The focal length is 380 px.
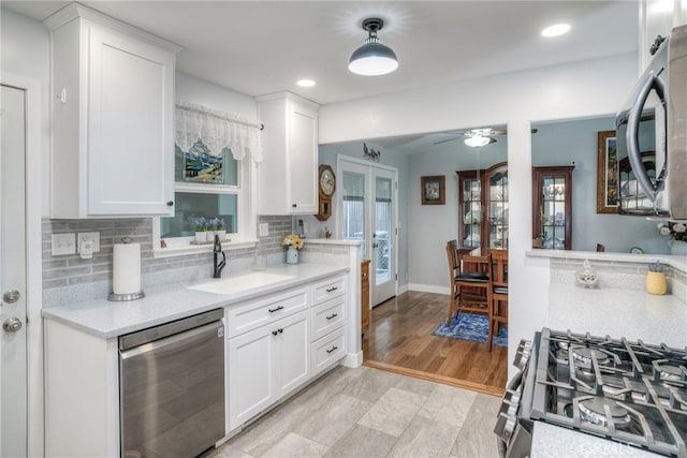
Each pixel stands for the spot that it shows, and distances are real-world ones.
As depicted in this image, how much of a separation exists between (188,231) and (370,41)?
6.05 ft

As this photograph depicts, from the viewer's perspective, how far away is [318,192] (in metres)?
3.71

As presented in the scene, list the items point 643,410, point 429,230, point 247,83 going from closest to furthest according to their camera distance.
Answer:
point 643,410, point 247,83, point 429,230

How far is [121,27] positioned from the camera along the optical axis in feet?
6.63

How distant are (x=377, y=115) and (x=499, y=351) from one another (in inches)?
102

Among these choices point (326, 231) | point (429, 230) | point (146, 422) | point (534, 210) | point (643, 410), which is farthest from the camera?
point (429, 230)

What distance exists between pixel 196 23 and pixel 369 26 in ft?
3.06

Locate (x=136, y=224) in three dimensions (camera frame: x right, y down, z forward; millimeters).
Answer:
(-1294, -27, 2381)

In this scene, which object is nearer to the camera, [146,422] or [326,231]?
[146,422]

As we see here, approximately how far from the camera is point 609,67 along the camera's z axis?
2504 mm

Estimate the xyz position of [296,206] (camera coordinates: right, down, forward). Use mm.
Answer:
(-409, -197, 3330)

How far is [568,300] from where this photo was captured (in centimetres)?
198

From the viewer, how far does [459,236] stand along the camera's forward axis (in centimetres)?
591

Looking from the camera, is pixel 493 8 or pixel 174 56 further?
pixel 174 56

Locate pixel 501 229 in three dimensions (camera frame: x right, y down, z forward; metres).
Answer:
(2.25, 0.00, 5.41)

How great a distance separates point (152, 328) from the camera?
180 cm

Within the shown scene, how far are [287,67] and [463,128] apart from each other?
1.42m

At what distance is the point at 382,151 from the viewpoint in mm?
5582

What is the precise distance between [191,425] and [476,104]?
286 centimetres

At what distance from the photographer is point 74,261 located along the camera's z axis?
2.09 metres

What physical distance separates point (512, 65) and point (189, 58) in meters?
2.22

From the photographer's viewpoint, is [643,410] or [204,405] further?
[204,405]

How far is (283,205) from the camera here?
325 cm
